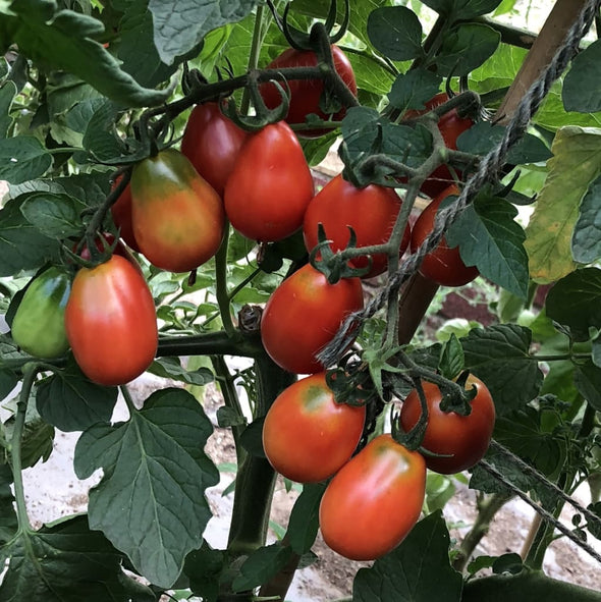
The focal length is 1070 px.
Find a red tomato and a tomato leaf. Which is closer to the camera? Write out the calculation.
Red tomato: at (111, 322), depth: about 48.9 cm
Tomato leaf: at (152, 482), depth: about 54.8 cm
Compare the depths: 48.9 < 54.8
Closer to the camera: red tomato
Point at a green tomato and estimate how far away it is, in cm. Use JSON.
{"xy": [43, 315], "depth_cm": 52.8}
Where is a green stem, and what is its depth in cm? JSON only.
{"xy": [16, 445], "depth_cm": 56.4}
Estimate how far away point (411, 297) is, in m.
0.59
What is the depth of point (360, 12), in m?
0.63
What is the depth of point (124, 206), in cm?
52.3
